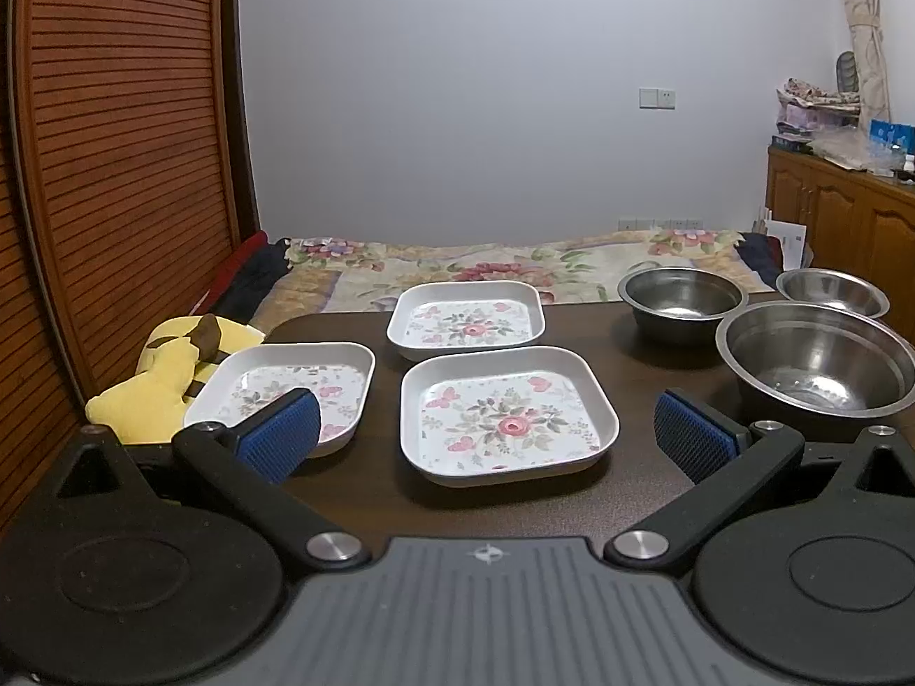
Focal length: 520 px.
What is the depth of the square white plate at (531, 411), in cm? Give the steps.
True span: about 15.5 cm
Edge pixels: (400, 427), (609, 404)
Apparent span = sqrt((609 - 400)^2 + (427 - 404)^2) = 210 px
Distance from the camera = focal length * true span / apparent span = 520 * 15.5 / 210 = 38.4 cm
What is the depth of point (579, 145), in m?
2.220
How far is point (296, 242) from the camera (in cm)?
153.1
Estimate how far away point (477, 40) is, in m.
2.058
